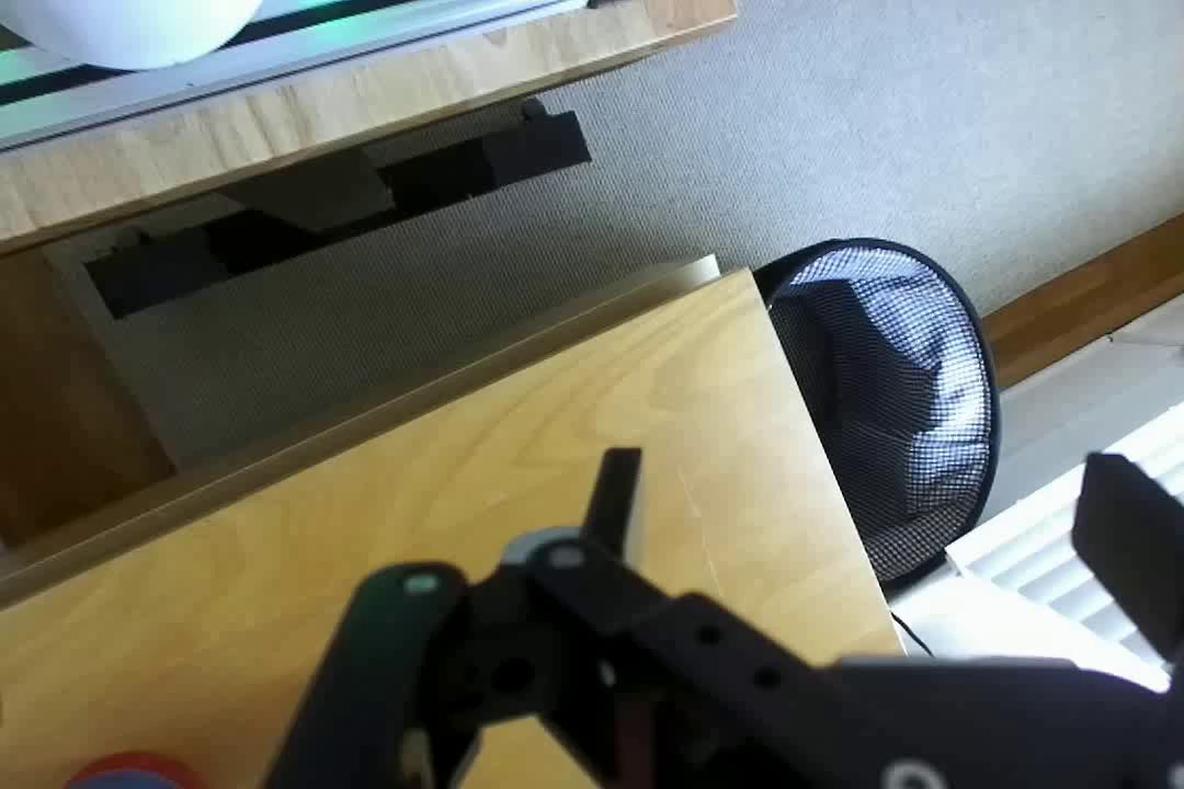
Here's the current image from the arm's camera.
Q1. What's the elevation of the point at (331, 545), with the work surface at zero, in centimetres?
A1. Its height is 0.0 centimeters.

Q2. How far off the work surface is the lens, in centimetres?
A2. The camera is at 48.2 centimeters.

